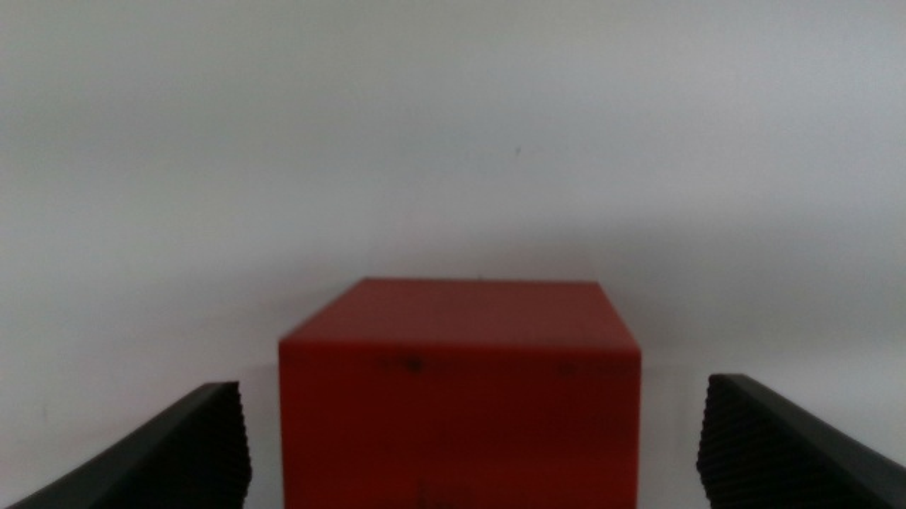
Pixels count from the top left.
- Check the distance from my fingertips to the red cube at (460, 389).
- 1.1 in
